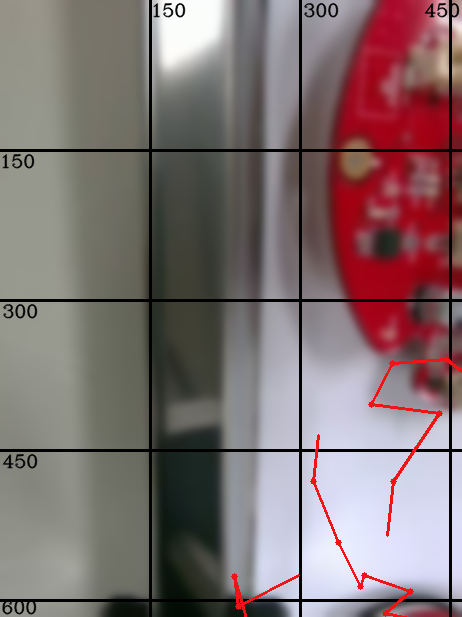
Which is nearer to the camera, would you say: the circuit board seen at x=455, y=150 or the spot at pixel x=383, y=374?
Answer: circuit board seen at x=455, y=150
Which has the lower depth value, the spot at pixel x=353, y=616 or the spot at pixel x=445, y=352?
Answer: spot at pixel x=445, y=352
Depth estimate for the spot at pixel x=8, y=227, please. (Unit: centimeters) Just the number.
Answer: 11.1
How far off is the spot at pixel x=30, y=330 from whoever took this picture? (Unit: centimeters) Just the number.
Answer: 11.6
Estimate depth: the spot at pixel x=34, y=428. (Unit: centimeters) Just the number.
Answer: 12.0
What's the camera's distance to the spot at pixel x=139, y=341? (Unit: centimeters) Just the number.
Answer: 12.2
